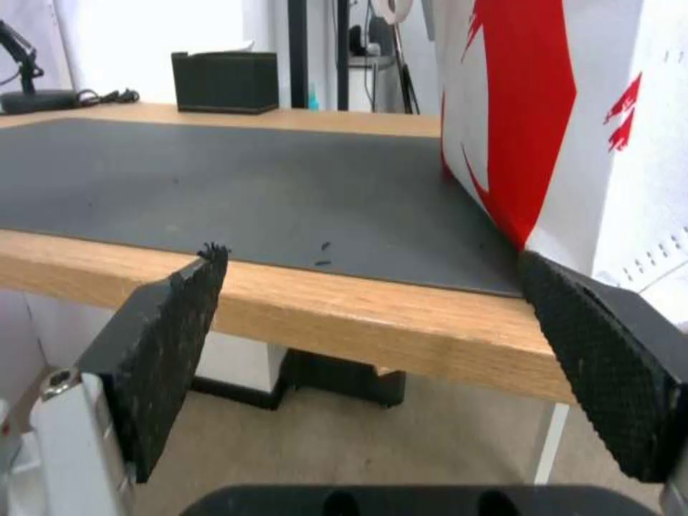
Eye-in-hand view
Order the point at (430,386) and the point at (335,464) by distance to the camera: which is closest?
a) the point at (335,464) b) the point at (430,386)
a)
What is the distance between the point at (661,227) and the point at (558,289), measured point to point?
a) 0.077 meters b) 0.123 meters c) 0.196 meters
b)
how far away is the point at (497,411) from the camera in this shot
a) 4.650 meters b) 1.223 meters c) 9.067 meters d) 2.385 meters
b)
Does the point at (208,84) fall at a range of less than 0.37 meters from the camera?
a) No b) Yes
a)
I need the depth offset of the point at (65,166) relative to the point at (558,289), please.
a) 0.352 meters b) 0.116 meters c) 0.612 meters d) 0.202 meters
a)
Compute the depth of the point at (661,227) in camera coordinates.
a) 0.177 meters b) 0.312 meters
a)
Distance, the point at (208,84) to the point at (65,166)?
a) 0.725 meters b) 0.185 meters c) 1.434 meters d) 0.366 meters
d)
